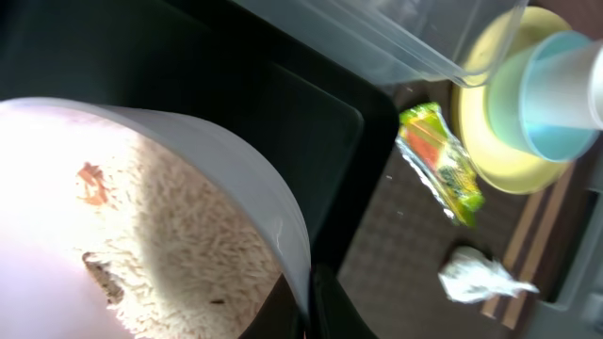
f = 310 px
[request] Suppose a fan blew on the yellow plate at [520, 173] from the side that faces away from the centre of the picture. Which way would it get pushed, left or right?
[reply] left
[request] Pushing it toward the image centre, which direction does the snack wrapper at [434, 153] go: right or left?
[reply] left
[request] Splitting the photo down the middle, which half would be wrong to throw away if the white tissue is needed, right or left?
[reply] right
